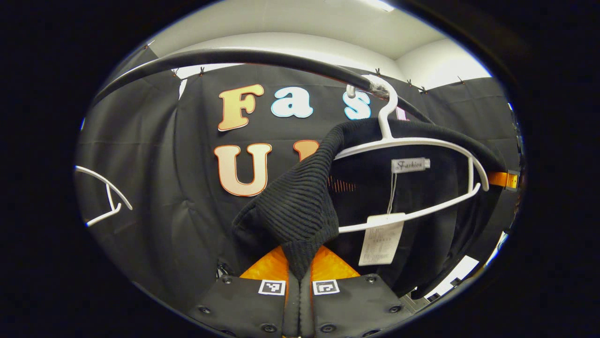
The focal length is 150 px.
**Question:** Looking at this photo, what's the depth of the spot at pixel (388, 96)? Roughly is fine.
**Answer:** 143 millimeters

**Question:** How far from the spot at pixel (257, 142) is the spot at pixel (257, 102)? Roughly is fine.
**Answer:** 300 millimeters

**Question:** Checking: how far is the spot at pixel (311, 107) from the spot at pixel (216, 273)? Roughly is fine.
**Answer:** 1469 millimeters

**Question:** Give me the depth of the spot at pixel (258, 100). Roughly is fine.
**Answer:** 824 millimeters

